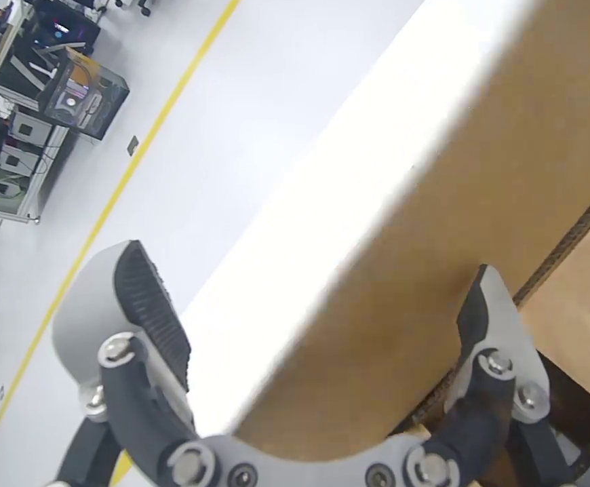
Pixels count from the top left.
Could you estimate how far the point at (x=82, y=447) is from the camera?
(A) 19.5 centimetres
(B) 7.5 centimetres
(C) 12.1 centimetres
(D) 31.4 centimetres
(B)

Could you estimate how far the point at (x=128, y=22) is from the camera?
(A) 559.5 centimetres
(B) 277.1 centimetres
(B)

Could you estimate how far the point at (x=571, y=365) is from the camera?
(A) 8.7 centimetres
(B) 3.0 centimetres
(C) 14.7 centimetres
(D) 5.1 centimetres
(C)

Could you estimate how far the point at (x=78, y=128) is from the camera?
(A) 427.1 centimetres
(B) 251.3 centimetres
(B)

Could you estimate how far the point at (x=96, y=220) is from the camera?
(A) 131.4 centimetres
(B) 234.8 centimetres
(B)

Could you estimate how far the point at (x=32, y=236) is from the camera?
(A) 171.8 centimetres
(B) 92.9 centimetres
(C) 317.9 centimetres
(C)

